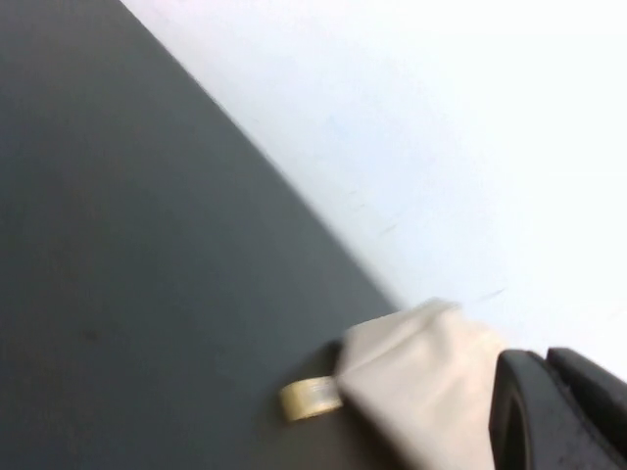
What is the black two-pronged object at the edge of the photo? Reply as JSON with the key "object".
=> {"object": "gripper fingers"}
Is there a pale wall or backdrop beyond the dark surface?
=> Yes, there is a pale, whitish area beyond the dark surface.
The spot at (x=244, y=70) or the spot at (x=31, y=411): which one is farther away from the camera?
=> The spot at (x=244, y=70)
When you look at this picture and think about how far things are from the camera, which would you say is nearer, the spot at (x=199, y=58) or the spot located at (x=420, y=382)?
=> The spot located at (x=420, y=382)
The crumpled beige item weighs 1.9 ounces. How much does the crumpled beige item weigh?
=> The crumpled beige item weighs 1.9 ounces.
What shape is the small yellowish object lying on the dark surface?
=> Roughly a small block
Give an estimate of the distance between the spot at (x=419, y=311) and the spot located at (x=420, y=382).
=> 5.4 cm
